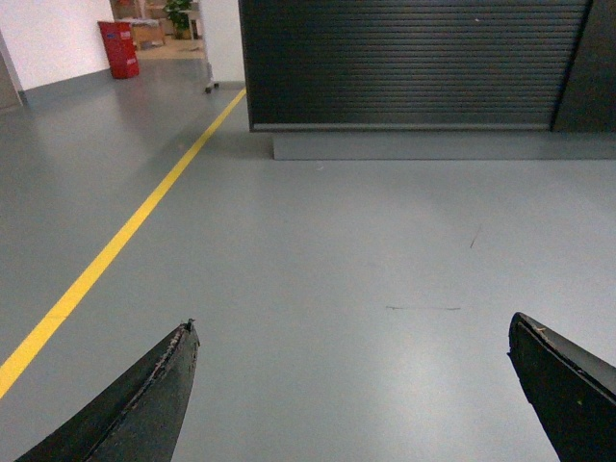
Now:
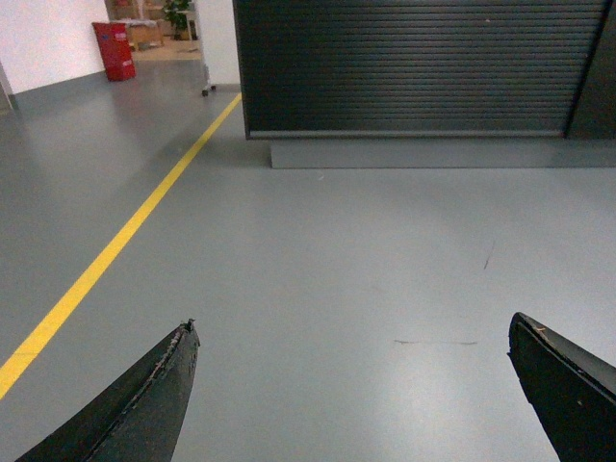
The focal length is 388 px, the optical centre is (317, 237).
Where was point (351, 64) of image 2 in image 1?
[349, 61]
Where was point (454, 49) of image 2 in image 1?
[446, 47]
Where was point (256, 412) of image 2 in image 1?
[264, 365]
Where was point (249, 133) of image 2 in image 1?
[253, 125]
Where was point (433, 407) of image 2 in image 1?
[421, 362]
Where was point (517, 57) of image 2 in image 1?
[505, 54]
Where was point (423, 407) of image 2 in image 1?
[411, 362]
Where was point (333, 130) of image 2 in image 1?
[332, 123]
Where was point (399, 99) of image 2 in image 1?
[395, 94]
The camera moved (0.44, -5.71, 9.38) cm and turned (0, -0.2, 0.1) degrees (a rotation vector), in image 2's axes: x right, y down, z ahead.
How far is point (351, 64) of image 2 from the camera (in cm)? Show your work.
In image 1: (349, 61)
Lens distortion: small
With the camera's turn undone = (349, 61) rotated by (0, 0.2, -0.1) degrees = (350, 61)
Disparity in y = 61 − 64 = -3 px, too small to triangulate
Depth ≈ 149.5 cm
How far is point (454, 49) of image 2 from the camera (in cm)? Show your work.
In image 1: (446, 47)
Lens distortion: small
With the camera's turn undone = (446, 47) rotated by (0, 0.2, -0.1) degrees = (447, 47)
Disparity in x = 447 − 454 = -7 px, too small to triangulate
Depth ≈ 146.7 cm
